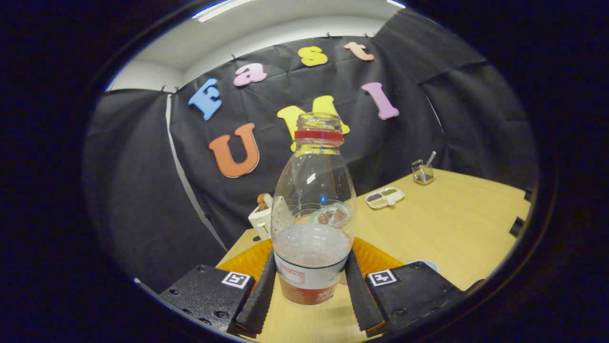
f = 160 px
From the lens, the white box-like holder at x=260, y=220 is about 533 millimetres away.
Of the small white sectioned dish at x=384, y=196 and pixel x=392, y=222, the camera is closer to pixel x=392, y=222.
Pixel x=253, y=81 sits 801 millimetres from the camera.
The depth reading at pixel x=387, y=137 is 825 millimetres.
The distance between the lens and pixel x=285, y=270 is 92 millimetres.
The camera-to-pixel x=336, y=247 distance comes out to 87 millimetres.
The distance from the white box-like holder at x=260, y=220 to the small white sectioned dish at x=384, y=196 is 528 millimetres.
